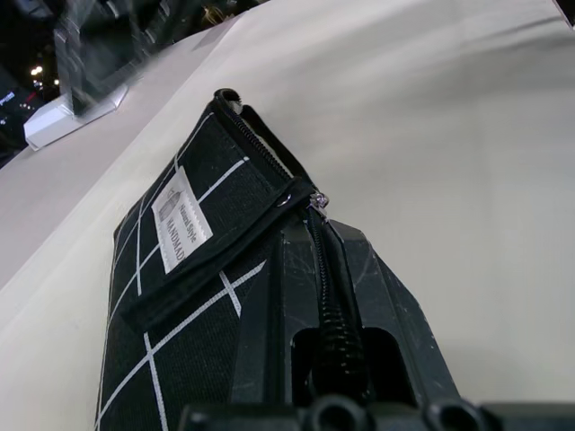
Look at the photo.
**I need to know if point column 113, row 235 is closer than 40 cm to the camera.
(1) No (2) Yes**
(2)

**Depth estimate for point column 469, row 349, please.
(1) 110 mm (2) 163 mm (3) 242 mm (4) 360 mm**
(1)

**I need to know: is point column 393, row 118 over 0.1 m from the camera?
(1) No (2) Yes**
(2)

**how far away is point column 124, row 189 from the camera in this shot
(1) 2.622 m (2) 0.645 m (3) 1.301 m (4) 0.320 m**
(4)

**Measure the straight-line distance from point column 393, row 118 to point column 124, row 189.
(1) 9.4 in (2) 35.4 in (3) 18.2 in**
(1)

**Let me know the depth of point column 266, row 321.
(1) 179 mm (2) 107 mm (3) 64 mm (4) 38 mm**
(3)

